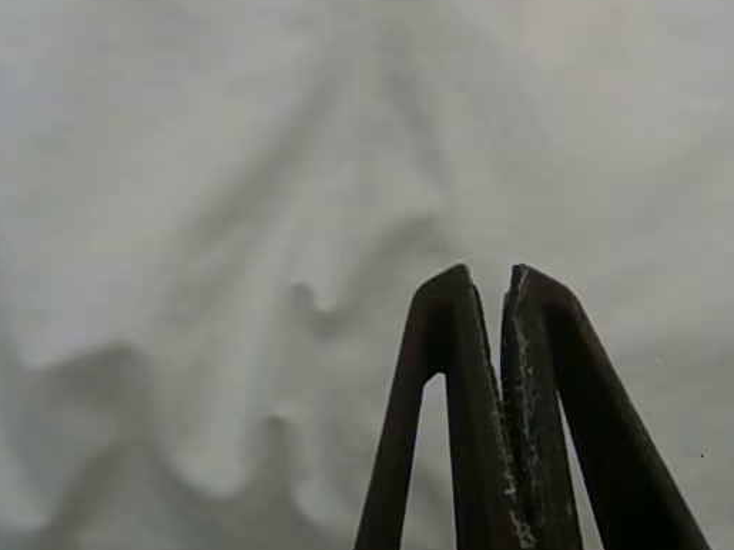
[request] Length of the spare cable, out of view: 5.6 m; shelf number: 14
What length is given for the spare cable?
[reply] The spare cable's length is given as 5.6 m.
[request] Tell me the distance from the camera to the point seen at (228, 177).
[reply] 29 centimeters
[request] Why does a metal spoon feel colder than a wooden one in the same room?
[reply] Metal conducts heat away from your hand faster than wood does, so it feels colder even at the same temperature.
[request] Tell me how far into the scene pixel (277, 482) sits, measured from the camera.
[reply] 29 centimeters
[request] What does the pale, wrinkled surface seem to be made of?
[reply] Fabric, by the look of it
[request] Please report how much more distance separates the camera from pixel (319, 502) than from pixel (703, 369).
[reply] 4 centimeters
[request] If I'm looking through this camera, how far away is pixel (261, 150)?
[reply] 29 centimeters
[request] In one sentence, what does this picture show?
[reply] It shows a gripper's two dark fingers in front of creased, whitish material that looks like fabric.
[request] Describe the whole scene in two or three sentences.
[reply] A pale, wrinkled surface that looks like cloth fills the view, with soft folds and shadows on the left and in the middle. Two dark, worn gripper fingers reach up from the bottom edge, right of centre, with their tips close together.
